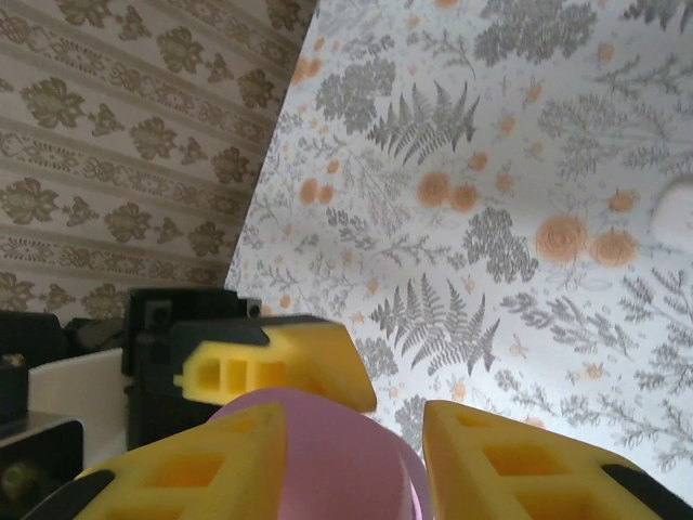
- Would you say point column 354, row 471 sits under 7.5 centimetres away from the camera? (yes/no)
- No.
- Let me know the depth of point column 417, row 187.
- 47.9 centimetres.
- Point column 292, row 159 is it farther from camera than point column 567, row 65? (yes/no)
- Yes.
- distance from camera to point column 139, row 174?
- 66.9 centimetres.
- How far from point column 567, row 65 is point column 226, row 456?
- 43.3 centimetres.
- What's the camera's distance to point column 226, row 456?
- 6.9 centimetres.
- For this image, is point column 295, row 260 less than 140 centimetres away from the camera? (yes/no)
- Yes.
